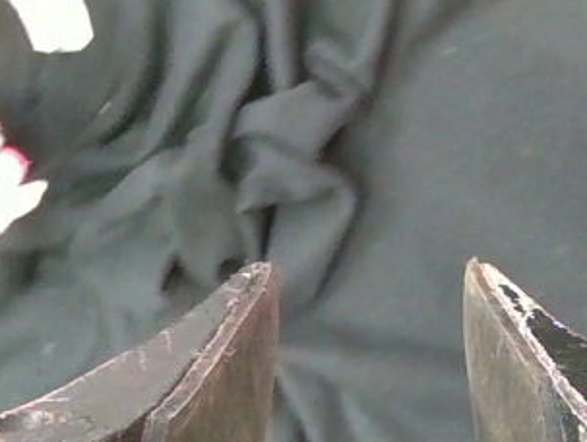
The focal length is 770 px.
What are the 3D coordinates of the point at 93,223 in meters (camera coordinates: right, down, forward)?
(-0.076, 0.001, 0.303)

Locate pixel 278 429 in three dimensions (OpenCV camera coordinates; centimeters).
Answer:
(-0.5, 8.2, 30.5)

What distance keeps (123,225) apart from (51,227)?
4.5 centimetres

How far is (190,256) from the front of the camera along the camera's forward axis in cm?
28.1

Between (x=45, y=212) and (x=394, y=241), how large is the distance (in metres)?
0.143

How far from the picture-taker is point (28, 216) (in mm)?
327

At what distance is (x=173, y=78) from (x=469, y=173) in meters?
0.119

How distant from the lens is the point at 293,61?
278mm

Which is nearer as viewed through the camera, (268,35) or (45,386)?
(268,35)

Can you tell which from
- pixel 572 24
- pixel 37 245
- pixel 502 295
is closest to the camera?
pixel 502 295

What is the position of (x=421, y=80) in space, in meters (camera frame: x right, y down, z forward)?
(0.048, -0.052, 0.278)

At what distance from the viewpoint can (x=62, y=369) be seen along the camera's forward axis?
1.176ft

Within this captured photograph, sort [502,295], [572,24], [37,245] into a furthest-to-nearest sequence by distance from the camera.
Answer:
[37,245] > [572,24] > [502,295]

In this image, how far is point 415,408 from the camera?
0.285 meters

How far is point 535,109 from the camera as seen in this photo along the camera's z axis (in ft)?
0.854

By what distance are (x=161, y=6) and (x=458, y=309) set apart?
163mm

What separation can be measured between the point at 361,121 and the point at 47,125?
149 millimetres

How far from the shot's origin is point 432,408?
28.3cm

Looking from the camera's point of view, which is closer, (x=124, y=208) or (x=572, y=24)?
(x=572, y=24)

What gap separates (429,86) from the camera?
0.277m

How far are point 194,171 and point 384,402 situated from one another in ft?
0.367

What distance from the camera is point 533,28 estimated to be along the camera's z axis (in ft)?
0.846

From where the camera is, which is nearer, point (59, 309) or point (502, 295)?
point (502, 295)
